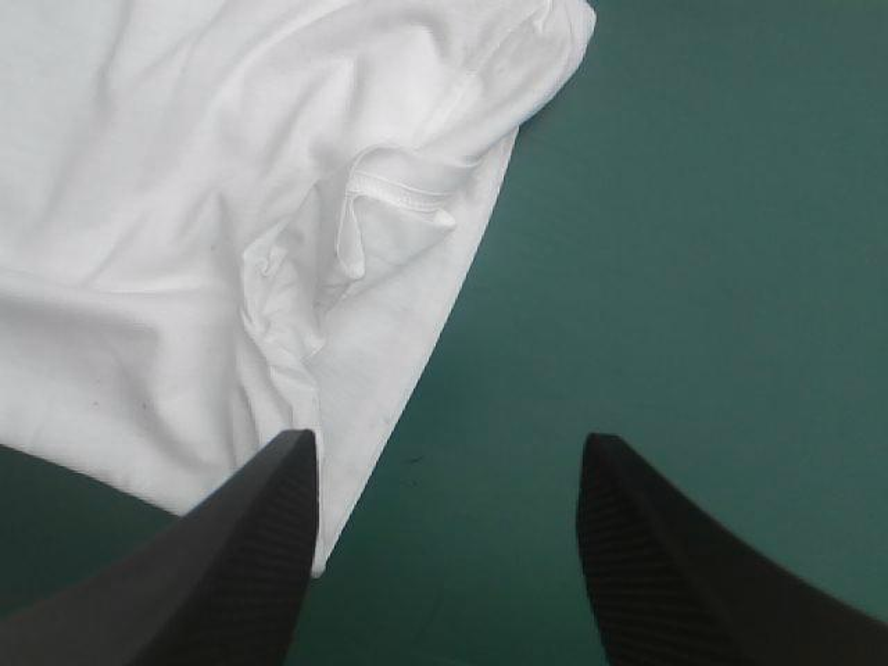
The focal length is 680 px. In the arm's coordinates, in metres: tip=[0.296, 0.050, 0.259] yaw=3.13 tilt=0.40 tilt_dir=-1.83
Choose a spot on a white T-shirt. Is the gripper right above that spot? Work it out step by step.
White T-shirt: pixel (247, 186)
Where the gripper would land: (402, 385)
Error right in the picture ≈ -0.066 m
Error up in the picture ≈ 0.081 m
Picture right, in the arm's axes = (cos(yaw), sin(yaw)) = (cos(3.13), sin(3.13)) = (-1.000, 0.012)
Picture up, in the arm's axes = (-sin(yaw), cos(yaw)) = (-0.012, -1.000)
Move = error right * picture right + error up * picture up = -0.066 * (-1.000, 0.012) + 0.081 * (-0.012, -1.000) = (0.065, -0.082) m
Goal = tip + move = (0.296, 0.050) + (0.065, -0.082) = (0.361, -0.032) m
Distance to move = sqrt(0.065^2 + (-0.082)^2) = 0.105 m
Lined up (within 0.02 m)? 0.105 >= 0.02, so no
